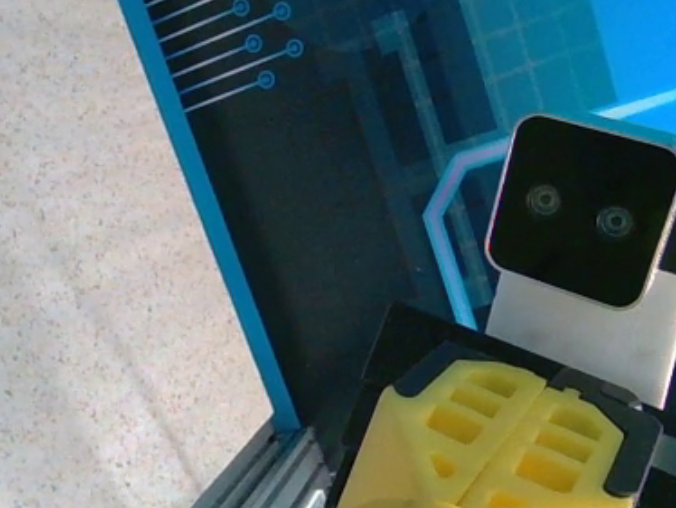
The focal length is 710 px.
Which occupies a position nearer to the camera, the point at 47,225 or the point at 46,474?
the point at 46,474

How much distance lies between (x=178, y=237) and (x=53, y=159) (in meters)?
0.146

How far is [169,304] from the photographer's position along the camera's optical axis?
24.31 inches

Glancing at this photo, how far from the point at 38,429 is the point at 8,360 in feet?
0.154

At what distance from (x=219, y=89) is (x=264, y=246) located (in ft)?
0.551

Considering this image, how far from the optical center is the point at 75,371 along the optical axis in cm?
49.5

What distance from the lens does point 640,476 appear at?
12.4cm

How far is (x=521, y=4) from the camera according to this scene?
2.081 feet

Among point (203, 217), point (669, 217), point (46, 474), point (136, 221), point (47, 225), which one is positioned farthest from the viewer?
point (203, 217)

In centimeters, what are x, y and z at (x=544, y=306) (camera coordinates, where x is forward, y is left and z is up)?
(17.8, -5.4, -1.4)

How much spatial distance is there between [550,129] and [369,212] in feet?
1.808

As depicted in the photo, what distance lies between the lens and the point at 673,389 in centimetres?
22.7

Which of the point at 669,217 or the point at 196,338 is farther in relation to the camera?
the point at 196,338

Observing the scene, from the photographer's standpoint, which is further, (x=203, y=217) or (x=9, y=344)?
(x=203, y=217)

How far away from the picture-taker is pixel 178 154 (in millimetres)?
716

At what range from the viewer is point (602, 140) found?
16.3 cm

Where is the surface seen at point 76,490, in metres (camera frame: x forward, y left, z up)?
(0.466, 0.169, -0.154)

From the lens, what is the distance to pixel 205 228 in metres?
0.717

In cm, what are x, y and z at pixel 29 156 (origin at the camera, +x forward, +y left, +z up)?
(51.7, 21.7, 6.9)

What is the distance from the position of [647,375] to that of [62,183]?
473 mm

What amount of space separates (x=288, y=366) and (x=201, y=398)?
0.176 metres

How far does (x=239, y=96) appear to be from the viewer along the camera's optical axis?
0.735m

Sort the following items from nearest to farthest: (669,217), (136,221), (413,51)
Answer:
(669,217) < (136,221) < (413,51)
